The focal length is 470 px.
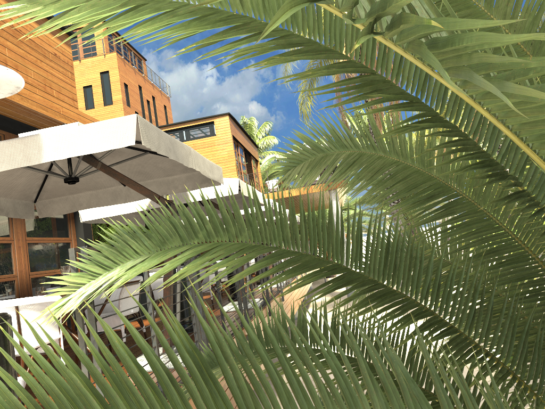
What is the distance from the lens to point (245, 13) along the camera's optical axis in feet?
4.88

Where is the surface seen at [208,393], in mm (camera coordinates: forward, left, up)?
(887, 121, -371)

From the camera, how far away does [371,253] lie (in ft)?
5.73

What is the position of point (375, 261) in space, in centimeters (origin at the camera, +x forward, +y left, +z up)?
(173, -38, -24)

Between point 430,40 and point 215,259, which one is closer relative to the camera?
point 430,40

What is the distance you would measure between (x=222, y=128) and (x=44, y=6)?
19.6 m

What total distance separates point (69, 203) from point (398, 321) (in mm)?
5127

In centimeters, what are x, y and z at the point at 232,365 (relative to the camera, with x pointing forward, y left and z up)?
(93, 8, -34)

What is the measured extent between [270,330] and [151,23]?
98 cm

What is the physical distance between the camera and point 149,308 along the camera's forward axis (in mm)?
3032

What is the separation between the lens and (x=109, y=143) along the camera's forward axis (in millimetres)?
3176

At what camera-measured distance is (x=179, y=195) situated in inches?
259

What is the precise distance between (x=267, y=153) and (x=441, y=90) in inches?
1790

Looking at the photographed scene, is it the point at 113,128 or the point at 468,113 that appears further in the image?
the point at 113,128

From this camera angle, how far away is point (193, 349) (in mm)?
977

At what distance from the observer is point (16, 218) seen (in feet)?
19.4

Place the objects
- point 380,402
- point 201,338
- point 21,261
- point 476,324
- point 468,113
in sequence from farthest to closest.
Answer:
point 21,261
point 201,338
point 476,324
point 468,113
point 380,402

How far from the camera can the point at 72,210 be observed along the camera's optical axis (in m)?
5.73

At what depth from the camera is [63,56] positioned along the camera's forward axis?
24.5ft

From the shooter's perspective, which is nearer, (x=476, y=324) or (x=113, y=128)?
(x=476, y=324)

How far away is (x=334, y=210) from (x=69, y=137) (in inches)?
705

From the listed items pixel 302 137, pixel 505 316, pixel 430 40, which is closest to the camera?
pixel 430 40

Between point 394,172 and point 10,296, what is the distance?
5.08 metres
